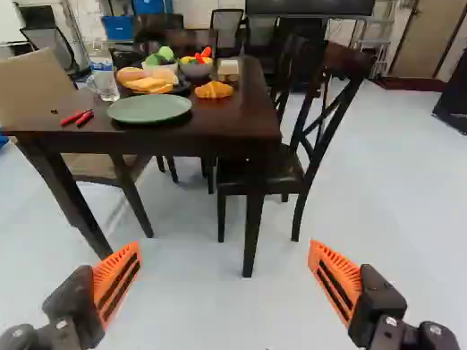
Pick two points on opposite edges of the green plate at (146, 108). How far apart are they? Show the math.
Actual size ≈ 23.9 cm
Endpoints: (106, 112), (190, 105)
Apparent size = √((190 − 106)² + (112 − 105)²) = 84 px
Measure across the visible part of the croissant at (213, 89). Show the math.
Actual size ≈ 13.6 cm
Endpoints: (195, 89), (233, 89)
Apparent size = 233 − 195 = 38 px
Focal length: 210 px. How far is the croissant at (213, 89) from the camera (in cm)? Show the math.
Depth = focal length × actual size ÷ apparent size = 210 × 13.6 ÷ 38 = 75.2 cm
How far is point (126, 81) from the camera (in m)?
0.788
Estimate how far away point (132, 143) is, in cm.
56.9
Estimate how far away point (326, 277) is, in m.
0.151
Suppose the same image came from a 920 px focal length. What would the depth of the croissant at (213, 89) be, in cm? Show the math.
Depth = focal length × actual size ÷ apparent size = 920 × 13.6 ÷ 38 = 329.3 cm
